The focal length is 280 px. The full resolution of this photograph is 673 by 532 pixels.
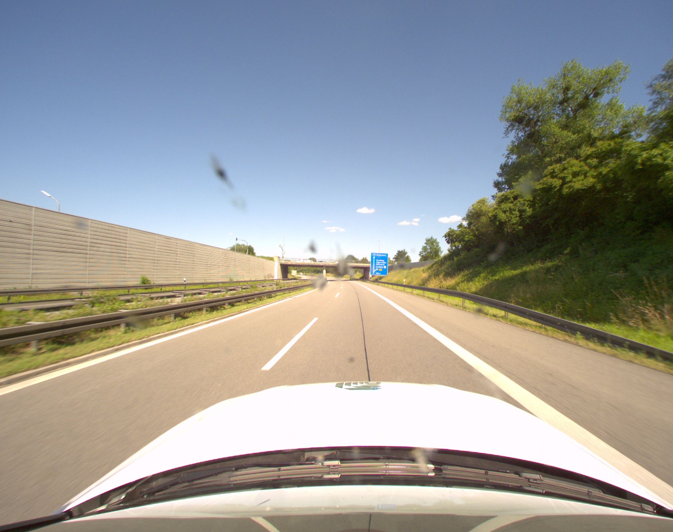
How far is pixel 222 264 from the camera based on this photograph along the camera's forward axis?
1965 inches

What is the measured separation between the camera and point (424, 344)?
610 cm

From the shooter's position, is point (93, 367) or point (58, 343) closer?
point (93, 367)

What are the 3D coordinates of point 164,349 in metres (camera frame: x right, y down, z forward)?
(-3.93, 1.89, 6.62)

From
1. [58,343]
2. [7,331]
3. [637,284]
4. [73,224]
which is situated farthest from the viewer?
[73,224]

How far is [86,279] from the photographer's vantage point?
24702mm

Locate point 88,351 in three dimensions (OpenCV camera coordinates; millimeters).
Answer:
(-5094, 1753, 6079)

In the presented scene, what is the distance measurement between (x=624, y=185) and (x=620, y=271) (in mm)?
3203

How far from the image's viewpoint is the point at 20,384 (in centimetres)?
461

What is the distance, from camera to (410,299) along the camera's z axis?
687 inches

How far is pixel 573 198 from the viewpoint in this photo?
18.7 metres

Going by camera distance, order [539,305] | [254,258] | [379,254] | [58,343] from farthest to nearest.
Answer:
[379,254] → [254,258] → [539,305] → [58,343]

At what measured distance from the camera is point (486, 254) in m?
26.3

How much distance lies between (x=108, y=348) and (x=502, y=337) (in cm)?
894

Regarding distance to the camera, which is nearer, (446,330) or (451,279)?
(446,330)

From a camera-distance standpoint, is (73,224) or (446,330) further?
(73,224)

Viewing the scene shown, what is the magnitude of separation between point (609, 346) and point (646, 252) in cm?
845

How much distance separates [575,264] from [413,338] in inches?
482

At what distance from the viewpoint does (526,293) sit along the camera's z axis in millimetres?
14101

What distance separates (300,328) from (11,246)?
22923mm

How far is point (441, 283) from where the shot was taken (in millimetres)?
27632

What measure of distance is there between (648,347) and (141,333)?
11837mm

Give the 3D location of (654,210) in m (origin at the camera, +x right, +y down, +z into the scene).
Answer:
(15.53, -2.67, 12.74)
